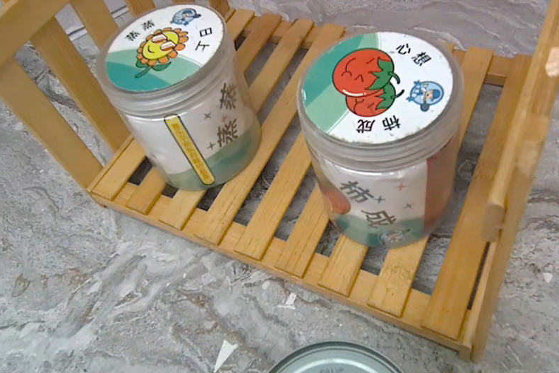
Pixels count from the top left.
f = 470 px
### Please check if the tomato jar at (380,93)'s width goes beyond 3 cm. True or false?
True

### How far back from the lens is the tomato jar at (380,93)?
Approx. 9.3 in

